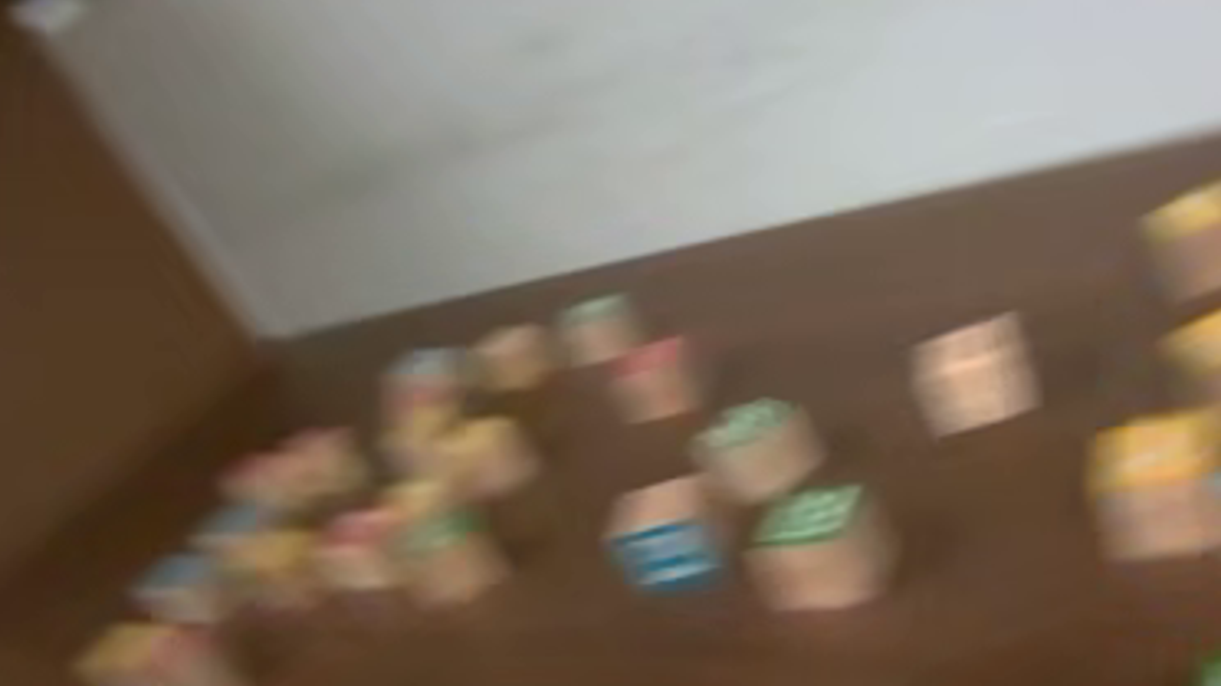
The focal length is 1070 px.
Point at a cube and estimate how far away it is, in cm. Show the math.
Pixel: (825, 546)
Edges: (792, 495), (846, 604)
Size in pixels = √((846 - 792)² + (604 - 495)²) = 122 px
Actual size ≈ 4.3 cm
Depth = focal length · actual size / size in pixels = 1070 · 4.3 / 122 = 37.7 cm
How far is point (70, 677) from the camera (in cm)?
64.1
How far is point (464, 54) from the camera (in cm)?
77.1
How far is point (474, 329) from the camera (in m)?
0.852
